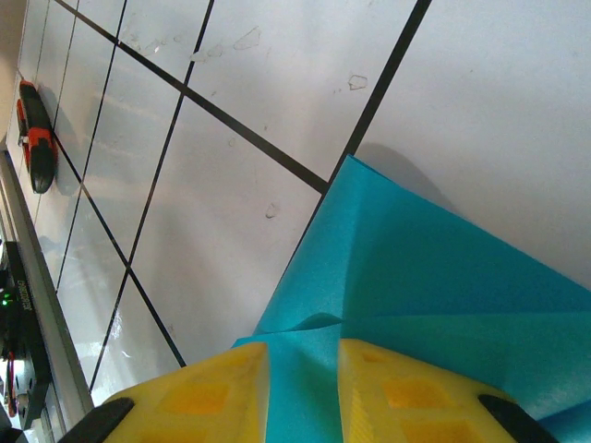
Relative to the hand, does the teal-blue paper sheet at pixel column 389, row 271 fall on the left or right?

right

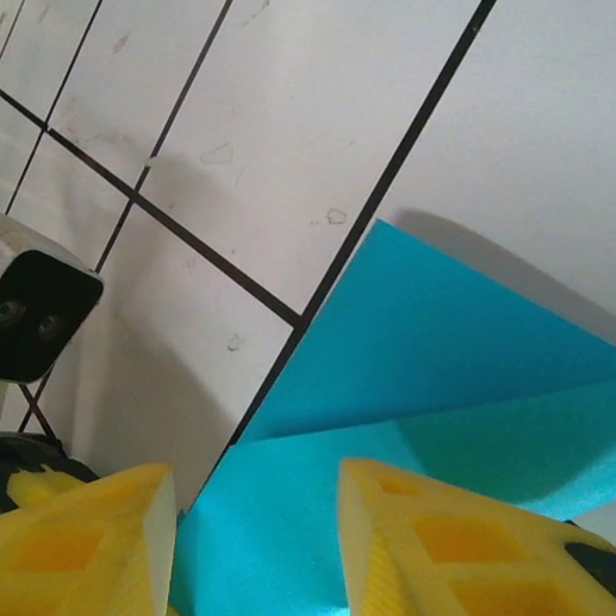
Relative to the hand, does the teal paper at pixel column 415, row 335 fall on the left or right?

right

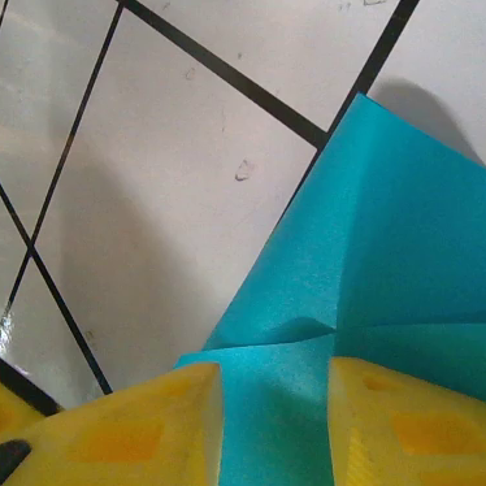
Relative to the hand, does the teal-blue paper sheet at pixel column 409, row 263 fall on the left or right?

right

